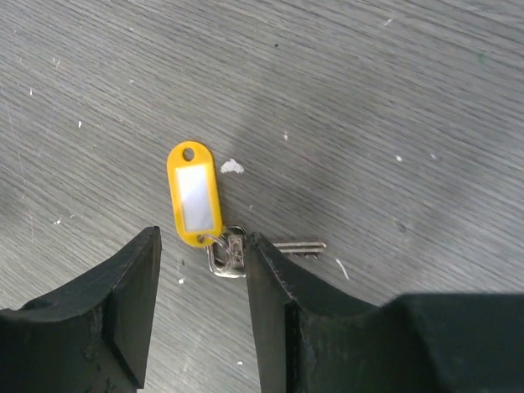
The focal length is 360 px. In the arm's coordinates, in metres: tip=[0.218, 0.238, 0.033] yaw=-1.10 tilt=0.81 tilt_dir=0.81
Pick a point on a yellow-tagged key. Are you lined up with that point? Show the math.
Yellow-tagged key: pixel (189, 164)
Going straight down, the gripper lands at: (214, 231)
Offset right in the image ≈ -0.011 m
Offset up in the image ≈ 0.030 m
Image right, in the arm's axes = (cos(yaw), sin(yaw)) = (cos(-1.10), sin(-1.10)) = (0.454, -0.891)
Image up, in the arm's axes = (-sin(yaw), cos(yaw)) = (0.891, 0.454)
Move = offset right * image right + offset up * image up = -0.011 * (0.454, -0.891) + 0.030 * (0.891, 0.454) = (0.022, 0.023) m
Target = tip + move = (0.218, 0.238) + (0.022, 0.023) = (0.240, 0.261) m
Distance to move = sqrt(0.022^2 + 0.023^2) = 0.032 m
Lined up (within 0.02 m)? 0.032 >= 0.02, so no
